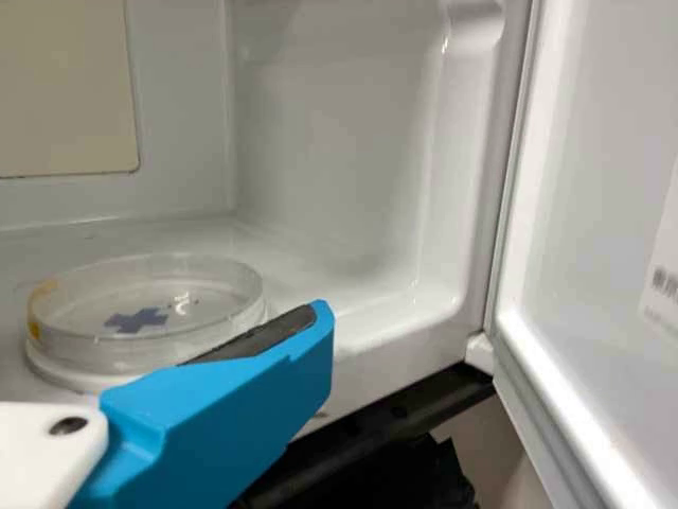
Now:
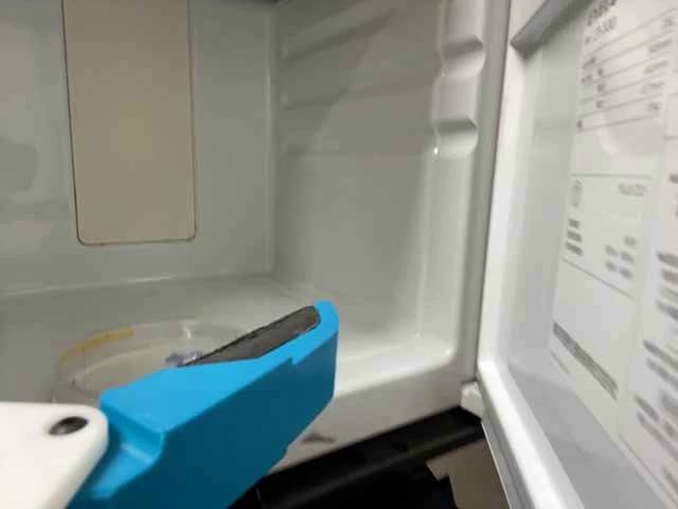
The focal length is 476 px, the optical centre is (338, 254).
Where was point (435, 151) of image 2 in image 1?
[445, 46]
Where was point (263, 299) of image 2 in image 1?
[226, 242]
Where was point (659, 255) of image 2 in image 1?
out of view
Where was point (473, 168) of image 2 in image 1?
[495, 68]
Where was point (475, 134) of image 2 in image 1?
[500, 20]
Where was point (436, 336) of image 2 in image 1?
[439, 281]
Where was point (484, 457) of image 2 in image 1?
[490, 416]
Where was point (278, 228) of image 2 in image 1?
[240, 158]
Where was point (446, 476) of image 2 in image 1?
[448, 439]
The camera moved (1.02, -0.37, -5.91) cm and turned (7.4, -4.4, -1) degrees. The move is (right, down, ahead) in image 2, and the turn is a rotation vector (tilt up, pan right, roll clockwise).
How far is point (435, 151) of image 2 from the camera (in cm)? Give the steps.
In image 1: (445, 46)
Lens distortion: small
Without the rotation = (445, 46) rotated by (-7.4, 4.4, 1) degrees = (481, 114)
Shift in x = 481 - 435 = 46 px
Pixels from centre = 481 - 338 = 143 px
Depth = (focal length * move right - pixels from centre * move ahead) / shift = (476 * 1.02 - 143 * (-5.91)) / 46 = (485.52 - (-845.13)) / 46 = 1330.65 / 46 = 28.9 cm
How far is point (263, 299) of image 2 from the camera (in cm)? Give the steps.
In image 1: (226, 242)
Lens distortion: small
Without the rotation = (226, 242) rotated by (-7.4, 4.4, 1) degrees = (263, 302)
Shift in y = 302 - 299 = 3 px, too small to triangulate
Estimated depth ~ 41.4 cm
